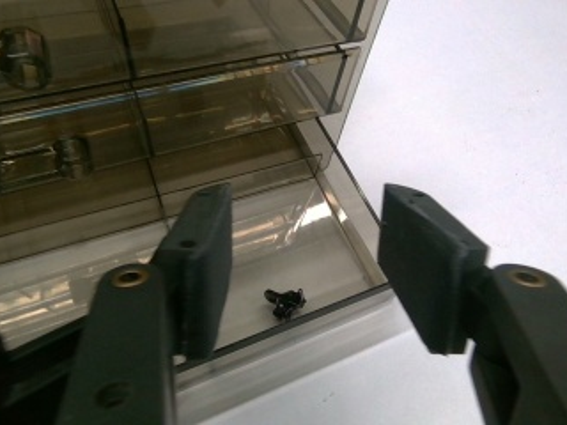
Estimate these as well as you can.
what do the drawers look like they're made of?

they look like clear, slightly tinted plastic.

What is the direct line distance between the open drawer located at [353, 220] and the screw located at [287, 301]?

5.2 cm

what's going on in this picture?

a dark two-fingered gripper is held over a see-through set of drawers on a white surface, with the bottom drawer pulled open and a little black item inside.

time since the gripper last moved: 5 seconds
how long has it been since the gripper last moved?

5 seconds

Calculate the distance from point [479, 162] to point [93, 236].

19.7 cm

Could you estimate how far the open drawer located at [353, 220] is from the camera?

18.0 cm

